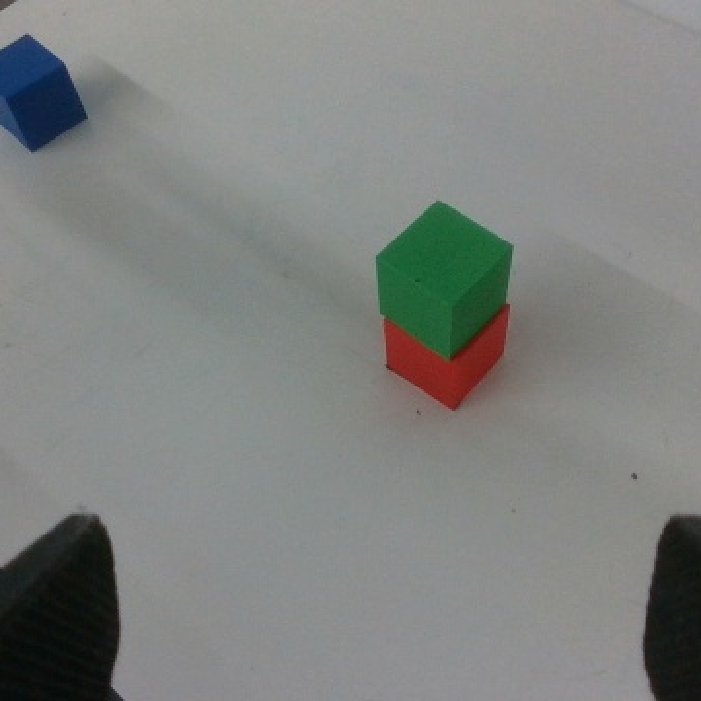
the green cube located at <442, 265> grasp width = 6.5 centimetres
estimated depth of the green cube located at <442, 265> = 43.2 centimetres
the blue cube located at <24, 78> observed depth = 60.6 centimetres
